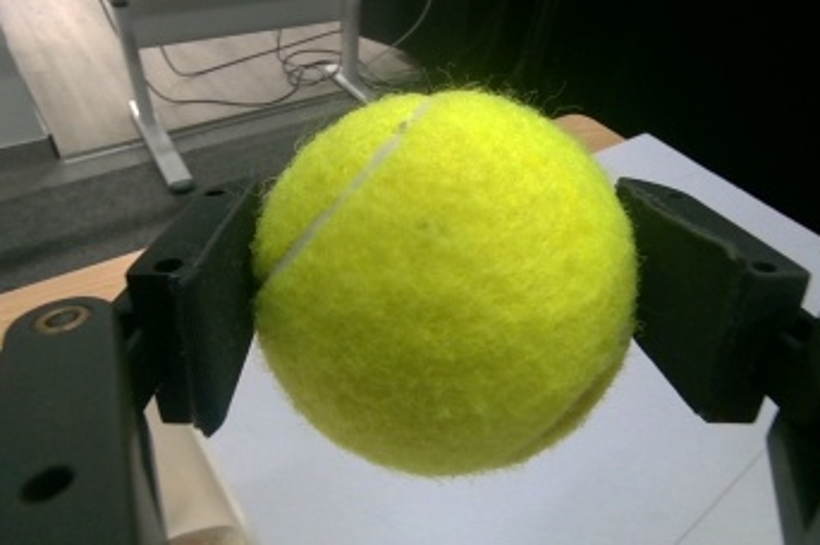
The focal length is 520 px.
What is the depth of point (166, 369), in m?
0.081
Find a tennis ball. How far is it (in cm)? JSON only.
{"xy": [443, 252], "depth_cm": 7.9}
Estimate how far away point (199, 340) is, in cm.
8.0
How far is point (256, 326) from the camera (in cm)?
10.0
